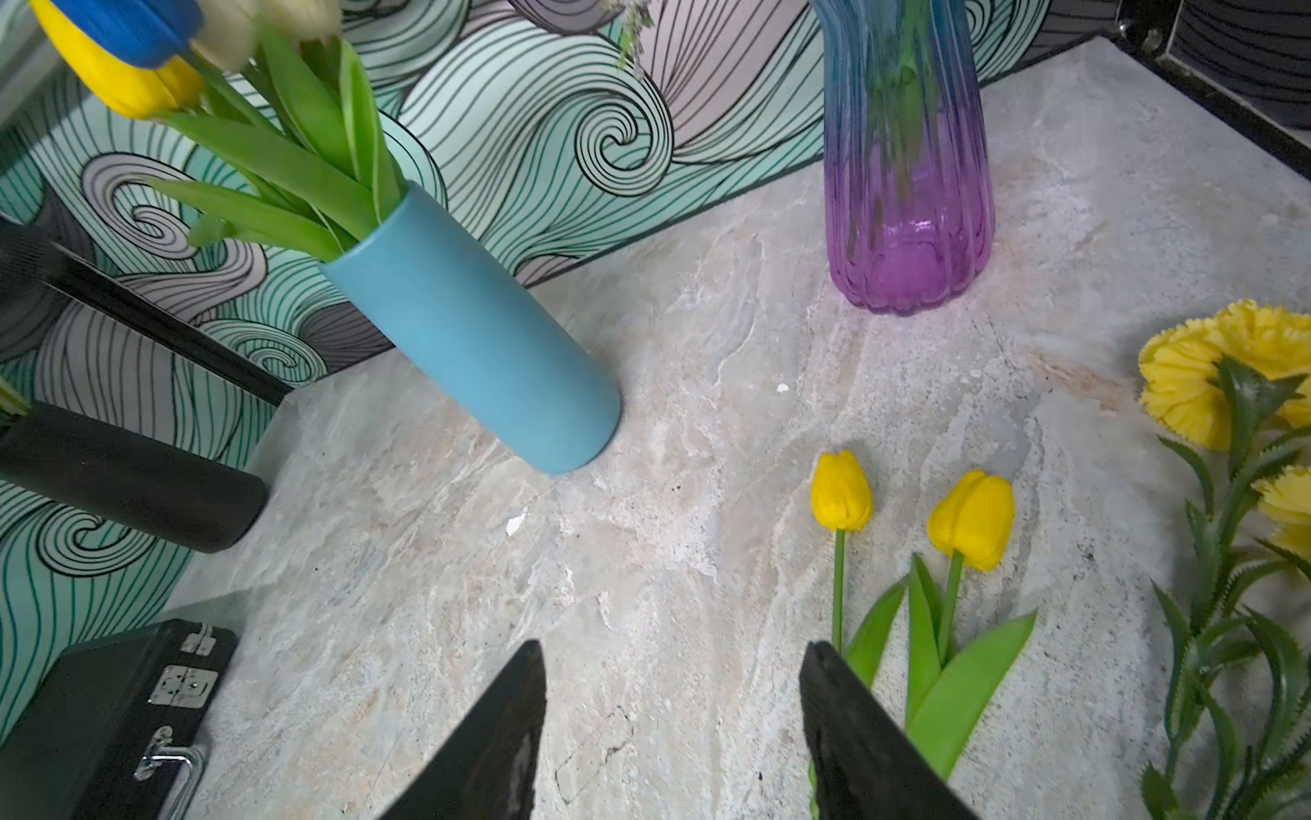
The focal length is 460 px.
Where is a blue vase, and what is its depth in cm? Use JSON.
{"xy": [420, 277], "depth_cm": 26.5}
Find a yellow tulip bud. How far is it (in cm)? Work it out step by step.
Pixel: (971, 519)
Endpoints: (959, 552), (992, 476)
Span in the image = sqrt((992 - 959)**2 + (552 - 476)**2) = 83 px
Physical span ~ 4.1 cm
Depth = focal length * physical span / span in the image = 460 * 4.1 / 83 = 22.7 cm
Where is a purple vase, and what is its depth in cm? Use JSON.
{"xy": [912, 223], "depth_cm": 28.8}
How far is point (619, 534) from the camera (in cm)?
35.3
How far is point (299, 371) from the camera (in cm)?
78.7
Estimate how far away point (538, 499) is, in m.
0.407
